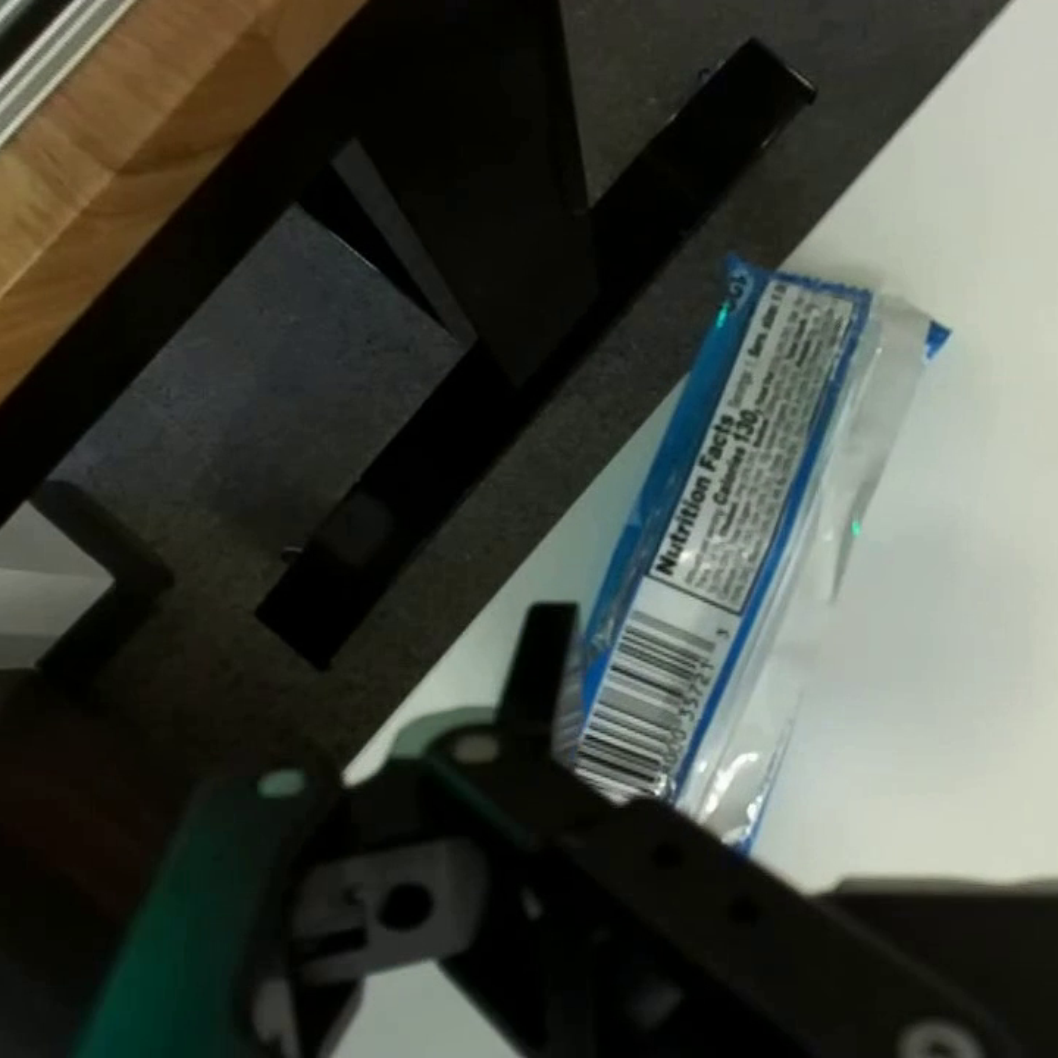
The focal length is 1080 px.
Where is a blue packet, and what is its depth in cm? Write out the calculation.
Position in the image: (719, 592)
Edges: (636, 502), (839, 581)
Apparent span = sqrt((839 - 636)**2 + (581 - 502)**2) = 218 px
True span ~ 4.2 cm
Depth = focal length * true span / apparent span = 1080 * 4.2 / 218 = 20.8 cm
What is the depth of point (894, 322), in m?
0.217
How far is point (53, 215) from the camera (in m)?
0.252
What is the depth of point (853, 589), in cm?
22.9
